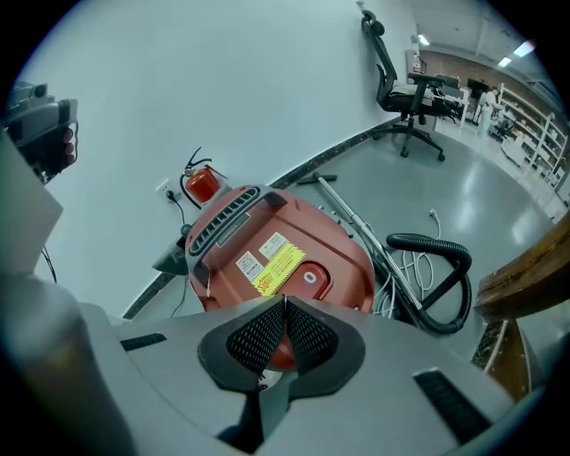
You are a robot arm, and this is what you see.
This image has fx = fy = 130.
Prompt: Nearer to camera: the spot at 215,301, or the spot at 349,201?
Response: Of the spot at 215,301 and the spot at 349,201, the camera is closer to the spot at 215,301.

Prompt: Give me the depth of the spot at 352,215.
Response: The camera's distance to the spot at 352,215 comes out to 22.2 in.

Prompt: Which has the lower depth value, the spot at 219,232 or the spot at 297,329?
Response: The nearer to the camera, of the spot at 219,232 and the spot at 297,329, is the spot at 297,329.

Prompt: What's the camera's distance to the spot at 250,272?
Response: Measured from the camera, the spot at 250,272 is 5.2 in away.

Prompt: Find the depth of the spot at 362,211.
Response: The z-distance from the camera to the spot at 362,211 is 25.1 in.

